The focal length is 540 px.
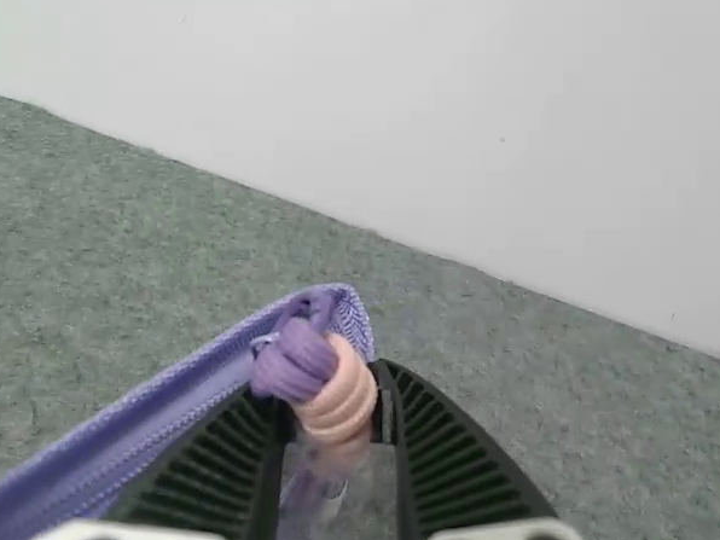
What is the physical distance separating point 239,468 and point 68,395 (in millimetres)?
282

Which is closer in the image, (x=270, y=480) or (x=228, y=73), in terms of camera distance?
(x=270, y=480)

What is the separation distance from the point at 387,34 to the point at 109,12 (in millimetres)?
221

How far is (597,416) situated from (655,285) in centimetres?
15.3

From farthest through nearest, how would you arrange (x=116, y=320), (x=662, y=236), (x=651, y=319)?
(x=651, y=319) > (x=662, y=236) > (x=116, y=320)

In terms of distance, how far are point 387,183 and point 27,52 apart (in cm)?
32.4

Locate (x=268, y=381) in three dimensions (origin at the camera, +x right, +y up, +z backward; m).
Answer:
(-0.017, -0.021, -0.105)

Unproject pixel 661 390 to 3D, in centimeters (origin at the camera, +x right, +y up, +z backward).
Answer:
(26.4, -10.6, -47.0)

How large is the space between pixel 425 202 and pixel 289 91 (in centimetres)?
15.1

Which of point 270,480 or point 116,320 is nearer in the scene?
point 270,480

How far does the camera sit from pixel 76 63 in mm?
470

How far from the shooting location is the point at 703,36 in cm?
36.4

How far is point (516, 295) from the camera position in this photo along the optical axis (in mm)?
505

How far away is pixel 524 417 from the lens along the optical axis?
40.7cm

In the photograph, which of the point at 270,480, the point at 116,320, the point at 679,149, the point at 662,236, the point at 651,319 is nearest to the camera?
the point at 270,480

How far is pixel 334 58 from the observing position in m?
0.424

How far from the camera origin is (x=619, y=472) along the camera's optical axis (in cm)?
39.5

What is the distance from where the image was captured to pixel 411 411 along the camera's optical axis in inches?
4.16

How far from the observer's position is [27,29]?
0.458 meters

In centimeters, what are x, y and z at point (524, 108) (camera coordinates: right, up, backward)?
(12.8, 12.6, -41.9)

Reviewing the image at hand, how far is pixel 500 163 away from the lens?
17.80 inches

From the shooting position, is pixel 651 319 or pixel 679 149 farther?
pixel 651 319

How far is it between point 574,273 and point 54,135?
48.1 centimetres
